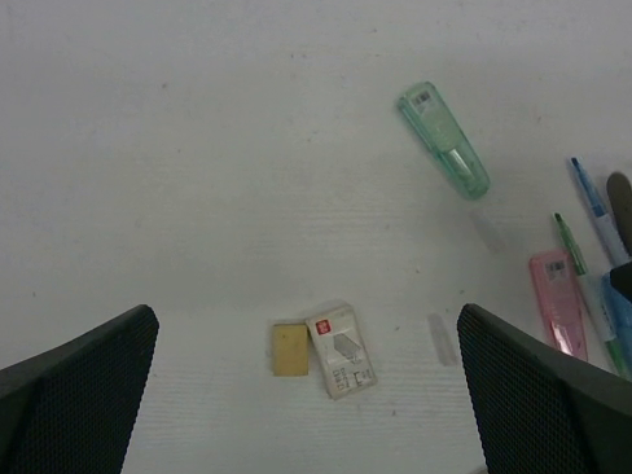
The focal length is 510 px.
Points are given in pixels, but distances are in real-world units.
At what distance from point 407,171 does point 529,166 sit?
0.284 feet

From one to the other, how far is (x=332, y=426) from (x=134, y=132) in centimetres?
23.2

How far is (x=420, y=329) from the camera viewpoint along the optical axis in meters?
0.334

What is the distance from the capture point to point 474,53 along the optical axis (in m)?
0.353

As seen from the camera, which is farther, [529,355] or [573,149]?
[573,149]

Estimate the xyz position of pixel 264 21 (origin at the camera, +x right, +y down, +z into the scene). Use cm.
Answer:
(-3.4, -14.6, 34.7)

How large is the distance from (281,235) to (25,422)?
9.89 inches

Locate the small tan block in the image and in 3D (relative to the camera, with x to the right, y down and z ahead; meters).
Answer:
(289, 349), at (-0.017, 0.071, 0.316)

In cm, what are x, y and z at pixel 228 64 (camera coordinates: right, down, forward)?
(-5.8, -11.6, 34.3)

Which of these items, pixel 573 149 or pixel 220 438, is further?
pixel 573 149

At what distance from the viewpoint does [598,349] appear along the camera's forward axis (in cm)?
33.7

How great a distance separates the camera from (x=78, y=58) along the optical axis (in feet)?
1.110

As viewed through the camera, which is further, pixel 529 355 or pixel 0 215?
pixel 0 215

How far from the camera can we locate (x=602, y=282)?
340 millimetres

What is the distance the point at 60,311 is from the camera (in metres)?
0.323

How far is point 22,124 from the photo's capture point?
332 mm

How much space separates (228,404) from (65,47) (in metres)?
0.257

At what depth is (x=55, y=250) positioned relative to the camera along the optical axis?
1.070 feet
